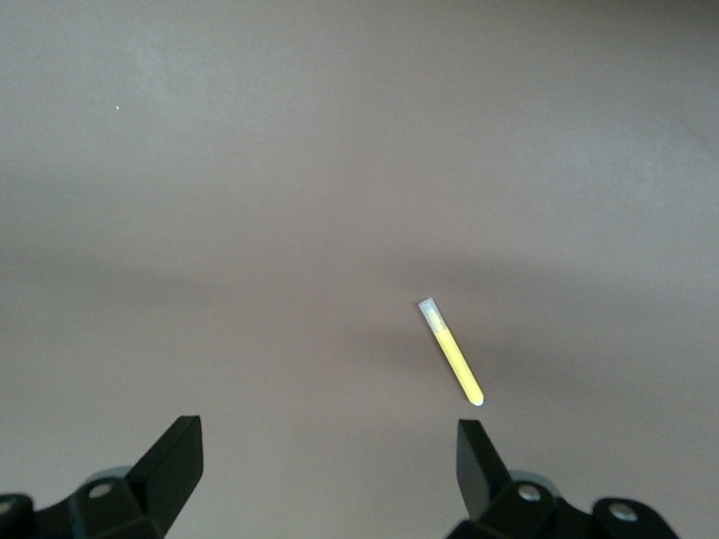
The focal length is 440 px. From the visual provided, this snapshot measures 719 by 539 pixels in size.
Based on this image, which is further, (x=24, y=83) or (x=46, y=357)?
(x=46, y=357)

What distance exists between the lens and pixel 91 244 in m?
0.43

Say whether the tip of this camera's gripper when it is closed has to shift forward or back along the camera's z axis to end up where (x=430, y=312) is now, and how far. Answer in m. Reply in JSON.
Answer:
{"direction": "forward", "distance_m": 0.280}

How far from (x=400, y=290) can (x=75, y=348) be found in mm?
348

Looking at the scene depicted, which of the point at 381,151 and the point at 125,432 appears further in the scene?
the point at 125,432

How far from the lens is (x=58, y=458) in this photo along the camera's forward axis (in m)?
0.49

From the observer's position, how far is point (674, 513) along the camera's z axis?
1.693 feet

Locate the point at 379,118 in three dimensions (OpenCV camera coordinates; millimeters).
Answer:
(16, -143, 406)

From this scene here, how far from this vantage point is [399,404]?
47.7 cm

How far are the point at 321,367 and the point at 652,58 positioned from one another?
0.44 metres

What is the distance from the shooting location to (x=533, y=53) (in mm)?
395

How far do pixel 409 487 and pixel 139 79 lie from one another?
20.17 inches

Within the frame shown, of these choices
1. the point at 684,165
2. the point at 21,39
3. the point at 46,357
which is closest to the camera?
the point at 21,39

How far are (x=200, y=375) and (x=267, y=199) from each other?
205 mm

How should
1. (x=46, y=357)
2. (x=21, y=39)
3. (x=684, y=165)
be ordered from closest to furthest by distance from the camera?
(x=21, y=39), (x=684, y=165), (x=46, y=357)

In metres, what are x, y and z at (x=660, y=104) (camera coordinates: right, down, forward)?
(0.282, -0.157, 0.407)

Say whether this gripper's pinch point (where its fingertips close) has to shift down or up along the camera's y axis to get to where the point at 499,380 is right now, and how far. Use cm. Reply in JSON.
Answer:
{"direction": "down", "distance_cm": 5.9}

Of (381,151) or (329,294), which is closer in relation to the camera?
(381,151)

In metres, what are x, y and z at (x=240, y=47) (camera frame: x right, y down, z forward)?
(-0.110, -0.202, 0.390)

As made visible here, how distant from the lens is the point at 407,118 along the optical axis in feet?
1.33

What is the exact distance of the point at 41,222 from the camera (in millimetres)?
425

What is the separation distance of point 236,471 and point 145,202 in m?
0.31

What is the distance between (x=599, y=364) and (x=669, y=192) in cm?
19.0

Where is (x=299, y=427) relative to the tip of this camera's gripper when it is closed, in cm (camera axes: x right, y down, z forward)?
(-5.9, 11.4, 31.8)

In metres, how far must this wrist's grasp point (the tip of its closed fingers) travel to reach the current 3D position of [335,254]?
0.28

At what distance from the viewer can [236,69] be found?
0.39m

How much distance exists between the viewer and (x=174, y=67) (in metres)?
0.39
